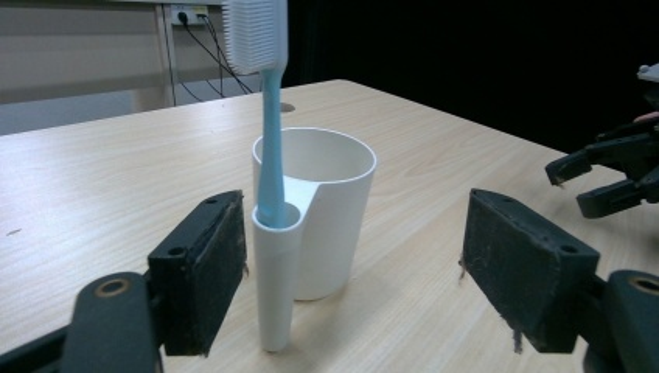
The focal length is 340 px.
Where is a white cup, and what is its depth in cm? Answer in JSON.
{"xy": [330, 160], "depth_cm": 24.5}
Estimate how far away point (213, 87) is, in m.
1.629
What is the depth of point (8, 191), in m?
0.290
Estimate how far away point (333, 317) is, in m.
0.218
